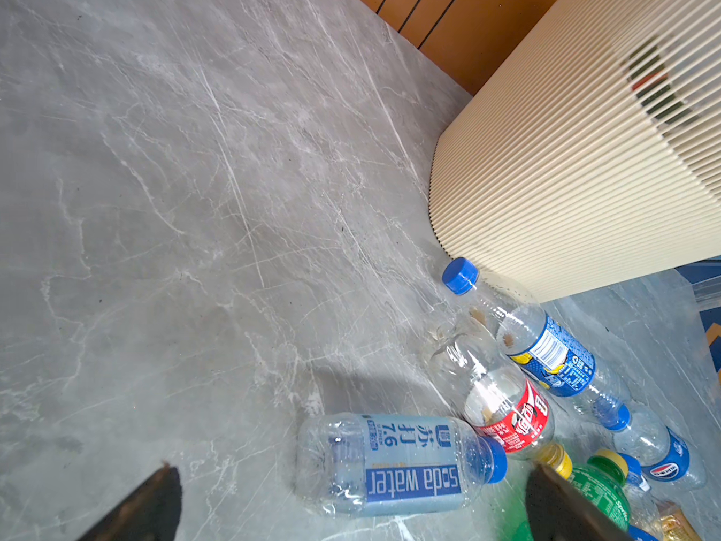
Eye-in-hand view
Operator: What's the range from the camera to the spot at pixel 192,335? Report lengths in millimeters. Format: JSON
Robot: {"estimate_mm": 235}
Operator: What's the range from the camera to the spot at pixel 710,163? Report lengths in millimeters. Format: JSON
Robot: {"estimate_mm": 231}
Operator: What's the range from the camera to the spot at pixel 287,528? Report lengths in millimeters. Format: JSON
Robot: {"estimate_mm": 223}
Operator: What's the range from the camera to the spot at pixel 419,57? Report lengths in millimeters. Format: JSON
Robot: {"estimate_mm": 509}
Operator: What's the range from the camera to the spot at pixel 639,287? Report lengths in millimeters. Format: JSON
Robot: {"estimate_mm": 626}
